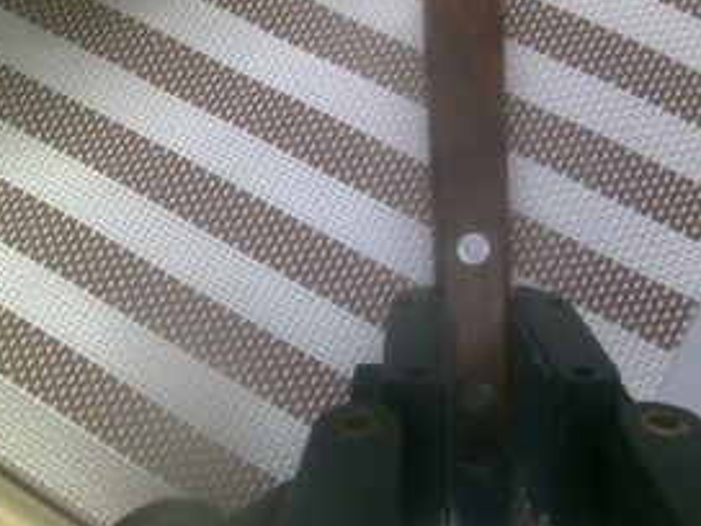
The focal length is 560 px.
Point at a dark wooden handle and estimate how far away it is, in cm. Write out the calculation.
Position in the image: (465, 42)
Edge pixels: (434, 227), (506, 225)
Size in the image = sqrt((506 - 434)^2 + (227 - 225)^2) = 72 px
Real size ≈ 1.1 cm
Depth = focal length * real size / size in the image = 560 * 1.1 / 72 = 8.6 cm
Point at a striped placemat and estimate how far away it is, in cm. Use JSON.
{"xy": [153, 166], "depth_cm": 11.6}
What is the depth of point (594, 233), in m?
0.109
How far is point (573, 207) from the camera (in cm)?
11.0
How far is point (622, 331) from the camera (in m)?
0.106
